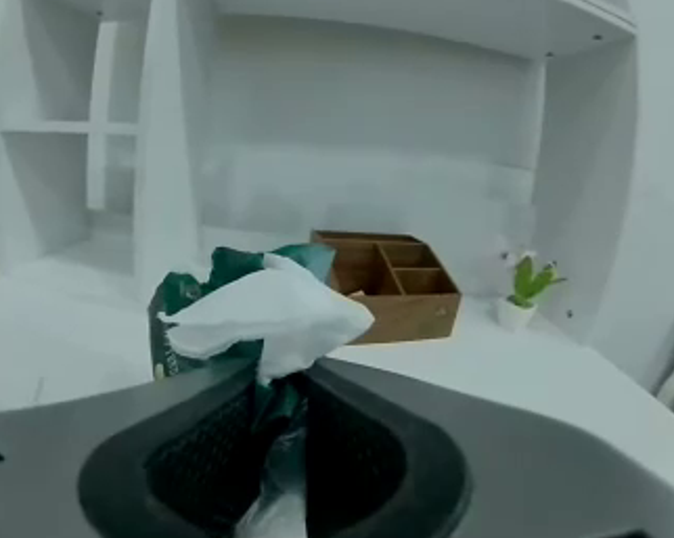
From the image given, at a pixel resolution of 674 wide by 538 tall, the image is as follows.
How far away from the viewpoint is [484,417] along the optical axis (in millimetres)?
68

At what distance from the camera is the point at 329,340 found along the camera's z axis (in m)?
0.098

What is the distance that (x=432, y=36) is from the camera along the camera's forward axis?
20.61 inches

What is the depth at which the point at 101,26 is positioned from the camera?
1.362 ft

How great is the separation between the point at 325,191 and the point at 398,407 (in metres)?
0.577

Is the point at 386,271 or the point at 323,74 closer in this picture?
the point at 386,271

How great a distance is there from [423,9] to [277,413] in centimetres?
57.1

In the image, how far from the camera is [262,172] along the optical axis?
1.961ft

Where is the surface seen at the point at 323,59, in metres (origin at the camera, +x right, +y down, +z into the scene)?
(-0.016, -0.401, 0.526)

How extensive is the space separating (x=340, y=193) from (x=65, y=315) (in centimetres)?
51.2

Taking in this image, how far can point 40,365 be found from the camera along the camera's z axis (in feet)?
0.802

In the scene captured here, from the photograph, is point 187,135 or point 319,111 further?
point 319,111

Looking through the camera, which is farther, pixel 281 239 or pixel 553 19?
pixel 281 239

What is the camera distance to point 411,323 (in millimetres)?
453

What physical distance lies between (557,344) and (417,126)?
46.4 cm

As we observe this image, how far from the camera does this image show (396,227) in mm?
651

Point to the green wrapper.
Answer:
(195, 289)

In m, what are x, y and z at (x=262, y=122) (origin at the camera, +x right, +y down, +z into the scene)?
(-0.142, -0.285, 0.561)
